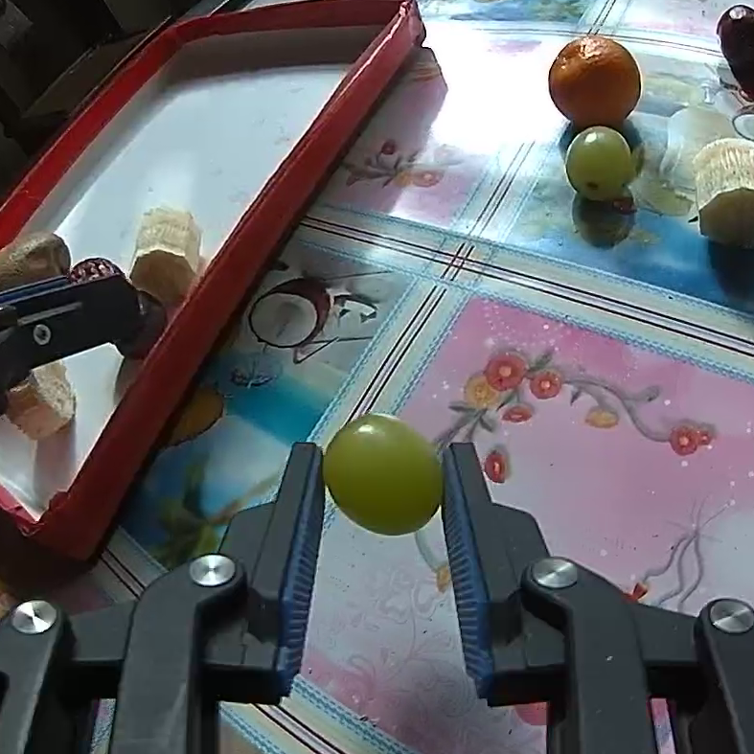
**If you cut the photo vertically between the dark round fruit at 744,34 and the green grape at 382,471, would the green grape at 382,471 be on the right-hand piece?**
No

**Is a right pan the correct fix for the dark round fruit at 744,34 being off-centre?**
Yes

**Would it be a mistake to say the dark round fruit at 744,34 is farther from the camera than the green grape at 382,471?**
No

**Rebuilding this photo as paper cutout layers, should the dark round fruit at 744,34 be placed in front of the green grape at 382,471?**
No

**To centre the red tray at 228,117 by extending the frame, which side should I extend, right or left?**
Left

